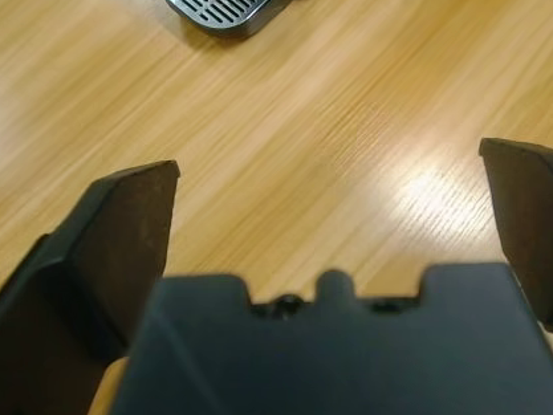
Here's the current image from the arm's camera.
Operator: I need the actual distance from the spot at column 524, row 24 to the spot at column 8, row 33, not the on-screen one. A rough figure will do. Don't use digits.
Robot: Seventeen inches.
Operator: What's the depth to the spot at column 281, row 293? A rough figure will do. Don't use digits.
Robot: Eleven inches.
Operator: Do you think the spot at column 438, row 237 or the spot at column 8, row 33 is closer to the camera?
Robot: The spot at column 438, row 237.
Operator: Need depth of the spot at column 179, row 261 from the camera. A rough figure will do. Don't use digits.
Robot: Twelve inches.
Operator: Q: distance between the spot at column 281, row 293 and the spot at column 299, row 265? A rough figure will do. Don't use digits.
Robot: One inch.
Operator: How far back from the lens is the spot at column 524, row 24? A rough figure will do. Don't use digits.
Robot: Twelve inches.
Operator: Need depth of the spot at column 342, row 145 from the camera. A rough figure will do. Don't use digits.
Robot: Twelve inches.
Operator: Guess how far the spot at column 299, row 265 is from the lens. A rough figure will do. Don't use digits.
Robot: Eleven inches.
